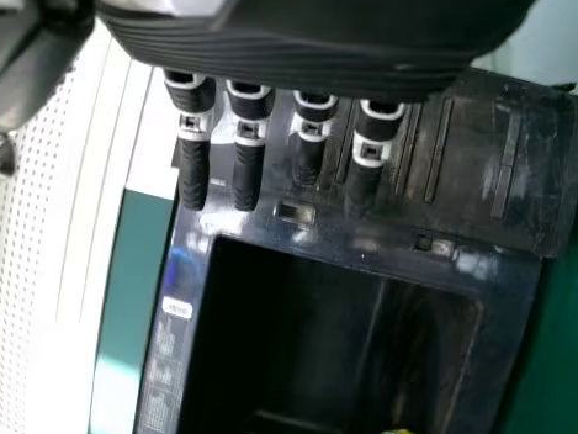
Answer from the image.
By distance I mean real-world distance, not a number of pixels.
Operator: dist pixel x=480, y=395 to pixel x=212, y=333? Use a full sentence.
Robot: The segment joining pixel x=480, y=395 and pixel x=212, y=333 has a length of 20.3cm.
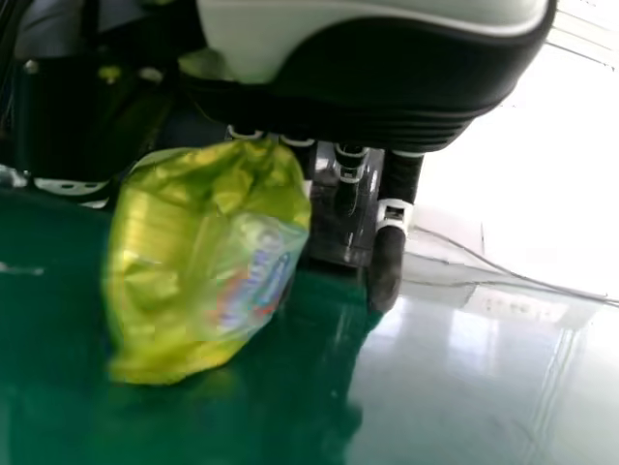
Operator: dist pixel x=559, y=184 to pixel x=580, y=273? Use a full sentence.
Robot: The segment joining pixel x=559, y=184 and pixel x=580, y=273 has a length of 19.3cm.
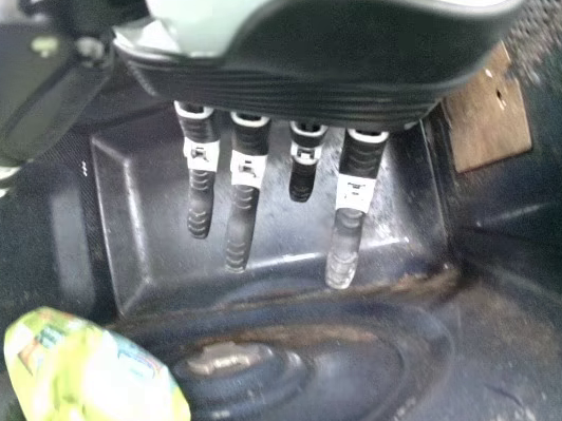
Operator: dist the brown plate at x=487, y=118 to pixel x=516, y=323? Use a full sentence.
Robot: The segment joining the brown plate at x=487, y=118 and pixel x=516, y=323 has a length of 9.6cm.
